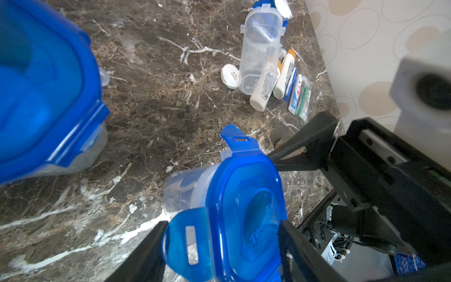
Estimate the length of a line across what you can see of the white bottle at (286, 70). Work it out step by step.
Physical span ≈ 12.5 cm
Endpoints: (277, 98), (293, 50)
Apparent span = √((293 - 277)² + (98 - 50)²) = 51 px
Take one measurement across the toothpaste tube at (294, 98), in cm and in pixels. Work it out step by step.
Physical span ≈ 10.5 cm
Endpoints: (292, 113), (300, 74)
Apparent span = √((300 - 292)² + (113 - 74)²) = 40 px
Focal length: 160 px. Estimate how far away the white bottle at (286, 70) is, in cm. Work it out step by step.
Depth = focal length × physical span / apparent span = 160 × 12.5 / 51 = 39.2 cm
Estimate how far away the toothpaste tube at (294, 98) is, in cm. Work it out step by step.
Depth = focal length × physical span / apparent span = 160 × 10.5 / 40 = 42.0 cm
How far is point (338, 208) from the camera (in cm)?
40.0
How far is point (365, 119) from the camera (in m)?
0.140
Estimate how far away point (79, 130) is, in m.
0.075
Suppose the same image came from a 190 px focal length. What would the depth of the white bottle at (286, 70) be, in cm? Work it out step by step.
Depth = focal length × physical span / apparent span = 190 × 12.5 / 51 = 46.6 cm
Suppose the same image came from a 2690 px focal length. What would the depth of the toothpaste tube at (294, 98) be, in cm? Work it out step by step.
Depth = focal length × physical span / apparent span = 2690 × 10.5 / 40 = 706.1 cm
